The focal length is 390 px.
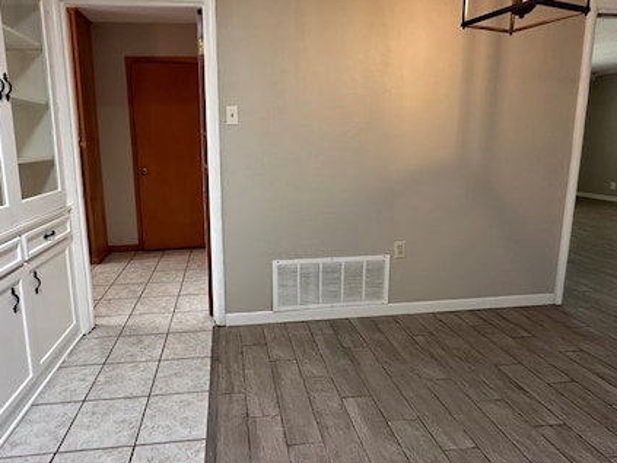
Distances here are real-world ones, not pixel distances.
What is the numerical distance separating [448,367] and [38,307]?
221 centimetres

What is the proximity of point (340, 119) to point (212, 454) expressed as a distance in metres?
1.94

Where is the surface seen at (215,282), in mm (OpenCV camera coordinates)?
(-648, 336, 2595)

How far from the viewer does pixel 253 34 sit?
2233mm

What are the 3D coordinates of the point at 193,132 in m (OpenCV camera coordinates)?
(-1.30, -1.11, 4.10)

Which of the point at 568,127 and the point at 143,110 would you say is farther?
the point at 143,110

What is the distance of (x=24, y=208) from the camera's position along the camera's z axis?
1.68 metres

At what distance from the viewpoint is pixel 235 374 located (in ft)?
7.01

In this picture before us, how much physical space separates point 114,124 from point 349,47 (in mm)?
2791

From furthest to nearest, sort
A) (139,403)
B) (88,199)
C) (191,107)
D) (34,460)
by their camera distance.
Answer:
(191,107) > (88,199) > (139,403) > (34,460)

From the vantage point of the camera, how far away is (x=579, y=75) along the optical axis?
2761 mm

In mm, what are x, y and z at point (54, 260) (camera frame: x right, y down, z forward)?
(-1439, 162, 2047)

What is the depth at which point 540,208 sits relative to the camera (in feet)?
9.68

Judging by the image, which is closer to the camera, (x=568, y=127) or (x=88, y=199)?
(x=568, y=127)

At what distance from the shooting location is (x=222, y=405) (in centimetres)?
190

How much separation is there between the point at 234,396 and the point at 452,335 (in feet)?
4.83

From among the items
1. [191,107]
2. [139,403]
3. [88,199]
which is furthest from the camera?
[191,107]

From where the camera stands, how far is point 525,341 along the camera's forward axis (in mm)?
2627

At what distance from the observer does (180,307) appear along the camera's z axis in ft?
9.46

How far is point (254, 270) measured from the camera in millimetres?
2606

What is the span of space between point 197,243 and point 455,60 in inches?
124

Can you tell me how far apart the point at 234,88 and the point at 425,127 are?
1.28 m

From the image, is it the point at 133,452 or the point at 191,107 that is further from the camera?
the point at 191,107
